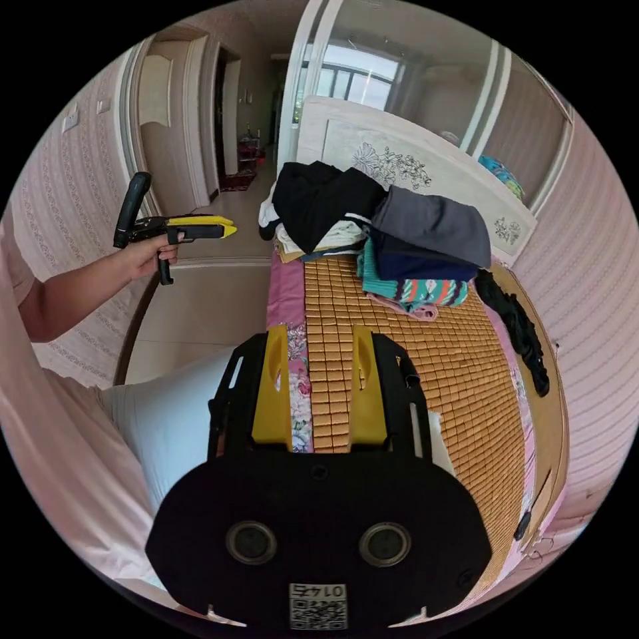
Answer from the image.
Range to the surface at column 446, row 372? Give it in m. approx. 0.413 metres
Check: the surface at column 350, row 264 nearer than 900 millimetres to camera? yep
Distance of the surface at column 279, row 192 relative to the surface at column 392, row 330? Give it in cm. approx. 44.8 centimetres
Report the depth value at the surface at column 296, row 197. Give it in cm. approx. 37.6 centimetres
